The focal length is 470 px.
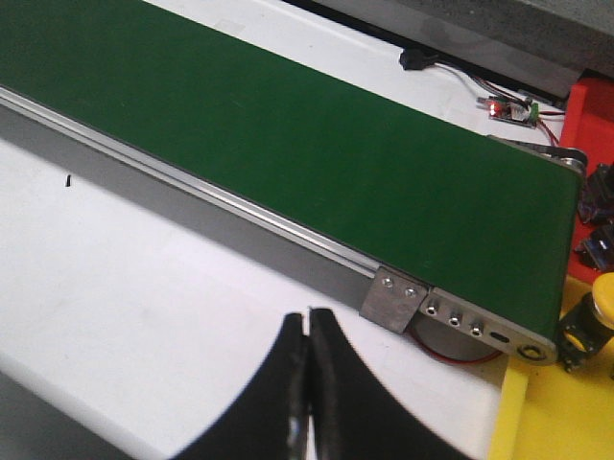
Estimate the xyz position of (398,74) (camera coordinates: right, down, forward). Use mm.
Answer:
(104, -159, 520)

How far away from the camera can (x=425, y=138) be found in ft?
1.190

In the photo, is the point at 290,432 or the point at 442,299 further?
the point at 442,299

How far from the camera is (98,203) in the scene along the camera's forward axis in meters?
0.380

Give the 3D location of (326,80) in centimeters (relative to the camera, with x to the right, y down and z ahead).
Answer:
(1.9, -11.4, 39.0)

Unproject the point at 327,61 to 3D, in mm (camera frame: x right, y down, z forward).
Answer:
(26, -173, 522)

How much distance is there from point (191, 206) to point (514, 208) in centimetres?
24.6

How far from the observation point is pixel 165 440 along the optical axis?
0.942 feet

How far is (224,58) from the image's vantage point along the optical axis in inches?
15.46

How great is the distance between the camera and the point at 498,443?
278 millimetres

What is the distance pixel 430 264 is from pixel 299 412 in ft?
0.777

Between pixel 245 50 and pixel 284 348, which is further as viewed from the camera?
pixel 245 50

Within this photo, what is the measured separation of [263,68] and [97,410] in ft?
0.909

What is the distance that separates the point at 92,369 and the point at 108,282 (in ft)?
0.206

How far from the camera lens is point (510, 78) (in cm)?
52.4

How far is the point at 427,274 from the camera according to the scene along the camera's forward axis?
0.293 m

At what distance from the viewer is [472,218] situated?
32.3 centimetres

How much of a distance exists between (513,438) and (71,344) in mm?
282

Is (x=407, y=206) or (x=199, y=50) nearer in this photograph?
(x=407, y=206)

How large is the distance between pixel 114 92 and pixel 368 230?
0.709 ft

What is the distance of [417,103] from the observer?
0.496m

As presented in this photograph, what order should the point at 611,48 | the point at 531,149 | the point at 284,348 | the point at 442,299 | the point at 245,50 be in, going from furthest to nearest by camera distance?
the point at 611,48
the point at 245,50
the point at 531,149
the point at 442,299
the point at 284,348

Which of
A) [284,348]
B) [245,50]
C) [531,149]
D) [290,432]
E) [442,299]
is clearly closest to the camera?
[290,432]
